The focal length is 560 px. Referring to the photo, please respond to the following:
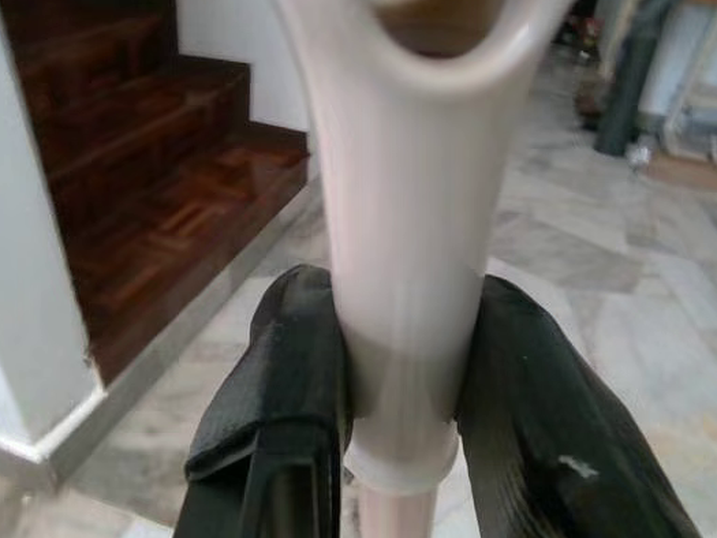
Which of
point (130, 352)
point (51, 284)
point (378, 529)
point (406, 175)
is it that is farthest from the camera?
point (130, 352)

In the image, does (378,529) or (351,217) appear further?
(378,529)

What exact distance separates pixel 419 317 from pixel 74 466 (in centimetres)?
99.9

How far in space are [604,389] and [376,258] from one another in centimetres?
3.4

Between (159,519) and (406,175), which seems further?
(159,519)

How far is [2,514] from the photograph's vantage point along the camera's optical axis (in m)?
0.850

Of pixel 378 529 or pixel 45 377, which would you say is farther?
pixel 45 377

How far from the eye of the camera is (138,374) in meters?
1.014

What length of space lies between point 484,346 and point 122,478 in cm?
97.3

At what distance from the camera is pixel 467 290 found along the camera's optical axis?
0.074 metres

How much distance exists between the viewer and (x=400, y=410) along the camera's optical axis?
0.085 meters

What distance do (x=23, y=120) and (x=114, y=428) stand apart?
1.814 ft

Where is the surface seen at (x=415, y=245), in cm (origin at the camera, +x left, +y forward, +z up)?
(-0.7, 6.5, 0.3)

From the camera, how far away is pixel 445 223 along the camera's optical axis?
6.5 cm

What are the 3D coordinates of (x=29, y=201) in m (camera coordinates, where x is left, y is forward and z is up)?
(0.418, 0.707, 0.086)

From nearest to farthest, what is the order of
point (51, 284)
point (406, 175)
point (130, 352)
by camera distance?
point (406, 175)
point (51, 284)
point (130, 352)

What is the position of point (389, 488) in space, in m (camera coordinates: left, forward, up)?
(-0.006, 0.105, -0.041)

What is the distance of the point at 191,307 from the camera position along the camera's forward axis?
1147 millimetres

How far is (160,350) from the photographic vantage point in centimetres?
106.7

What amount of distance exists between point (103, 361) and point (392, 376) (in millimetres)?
945

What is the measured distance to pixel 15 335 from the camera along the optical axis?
2.449 ft

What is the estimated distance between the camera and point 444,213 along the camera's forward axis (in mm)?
64
